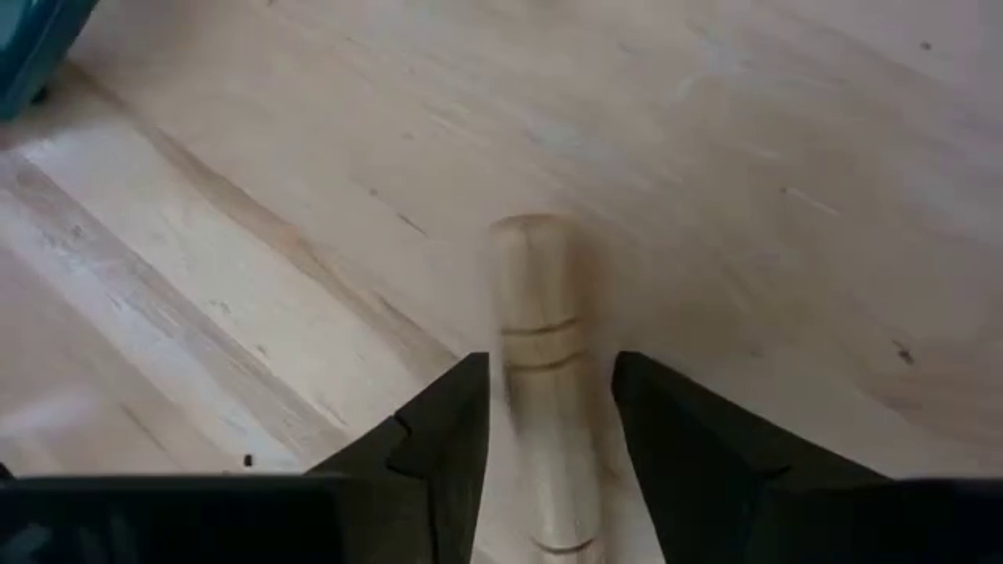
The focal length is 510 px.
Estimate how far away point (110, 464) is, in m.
0.180
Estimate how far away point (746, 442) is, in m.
0.065
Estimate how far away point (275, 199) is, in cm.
13.1
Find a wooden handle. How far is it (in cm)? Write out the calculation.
Position in the image: (541, 331)
Edge pixels: (510, 395), (580, 386)
Apparent span = √((580 - 510)² + (395 - 386)²) = 71 px
Physical span ≈ 1.5 cm
Depth = focal length · physical span / apparent span = 510 · 1.5 / 71 = 10.8 cm
